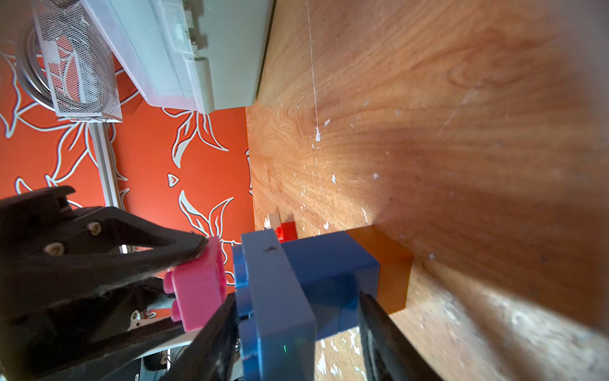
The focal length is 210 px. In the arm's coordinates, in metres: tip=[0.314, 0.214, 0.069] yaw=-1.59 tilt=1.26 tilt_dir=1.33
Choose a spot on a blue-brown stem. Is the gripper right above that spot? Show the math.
Blue-brown stem: pixel (329, 274)
Where the gripper would land: (399, 281)
Offset right in the image ~ 0.005 m, ignoring height (the point only appears left of the landing spot because of the viewpoint)
Offset up in the image ~ 0.016 m
Image right, in the arm's axes = (cos(yaw), sin(yaw)) = (cos(-1.59), sin(-1.59)) = (-0.019, -1.000)
Image up, in the arm's axes = (-sin(yaw), cos(yaw)) = (1.000, -0.019)
Move = offset right * image right + offset up * image up = 0.005 * (-0.019, -1.000) + 0.016 * (1.000, -0.019) = (0.016, -0.005) m
Target = tip + move = (0.314, 0.214) + (0.016, -0.005) = (0.330, 0.209) m
Length of the move = sqrt(0.016**2 + (-0.005)**2) = 0.017 m
Lined up (within 0.02 m)? 0.017 < 0.02, so yes
